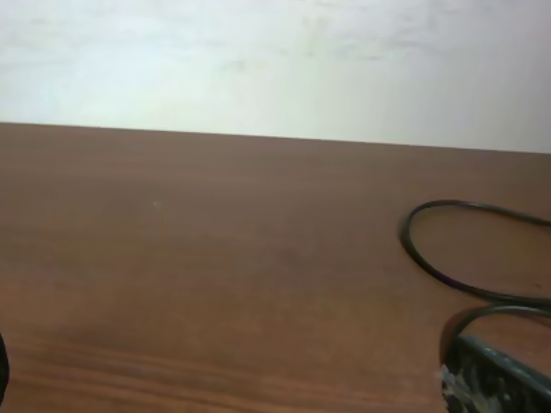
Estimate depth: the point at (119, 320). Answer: 0.322 m.
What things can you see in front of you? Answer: I can see a brown wooden surface, a pale wall, a thin dark cable and part of a dark object in the bottom right corner.
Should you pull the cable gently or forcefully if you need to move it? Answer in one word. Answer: Gently
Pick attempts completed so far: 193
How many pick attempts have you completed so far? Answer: 193 pick attempts
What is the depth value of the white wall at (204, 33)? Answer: 0.559 m.
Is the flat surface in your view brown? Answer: Yes, the flat surface is brown.
